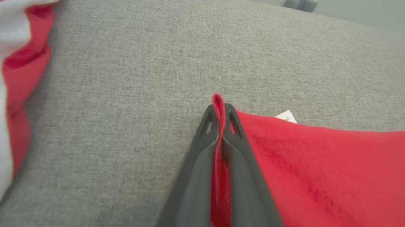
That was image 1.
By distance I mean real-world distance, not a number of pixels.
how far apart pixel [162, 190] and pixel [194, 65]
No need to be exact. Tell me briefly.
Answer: About 86 millimetres apart.
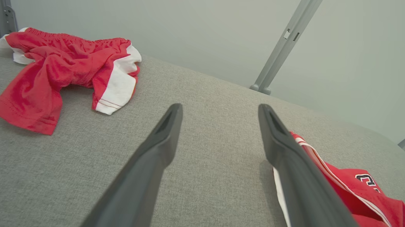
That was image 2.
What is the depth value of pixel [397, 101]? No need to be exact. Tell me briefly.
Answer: Roughly 843 millimetres.
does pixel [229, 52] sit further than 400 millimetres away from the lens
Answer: Yes
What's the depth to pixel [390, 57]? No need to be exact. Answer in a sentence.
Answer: That's 708 millimetres.
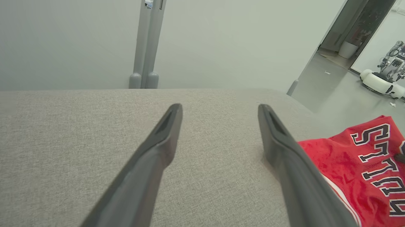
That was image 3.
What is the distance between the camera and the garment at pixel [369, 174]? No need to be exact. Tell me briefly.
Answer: 274 millimetres or so.
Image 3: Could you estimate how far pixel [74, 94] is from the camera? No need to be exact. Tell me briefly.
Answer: Looks like 328 millimetres.
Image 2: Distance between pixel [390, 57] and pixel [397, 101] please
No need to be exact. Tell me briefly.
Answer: Roughly 282 millimetres in a straight line.
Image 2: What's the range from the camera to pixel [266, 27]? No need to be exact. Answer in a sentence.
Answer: Pixel [266, 27] sits about 663 millimetres away.
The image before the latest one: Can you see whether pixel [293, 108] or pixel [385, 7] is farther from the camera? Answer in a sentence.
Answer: It would be pixel [385, 7].
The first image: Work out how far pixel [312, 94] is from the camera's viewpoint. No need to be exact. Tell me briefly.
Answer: Roughly 144 millimetres.
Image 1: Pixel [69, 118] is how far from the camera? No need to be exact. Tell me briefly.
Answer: Around 108 millimetres.
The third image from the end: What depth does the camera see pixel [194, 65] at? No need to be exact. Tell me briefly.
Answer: 139 millimetres from the camera.
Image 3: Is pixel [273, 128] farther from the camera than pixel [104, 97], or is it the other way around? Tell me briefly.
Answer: Pixel [104, 97].
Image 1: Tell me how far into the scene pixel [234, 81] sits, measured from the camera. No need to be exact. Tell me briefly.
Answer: 137 millimetres from the camera.
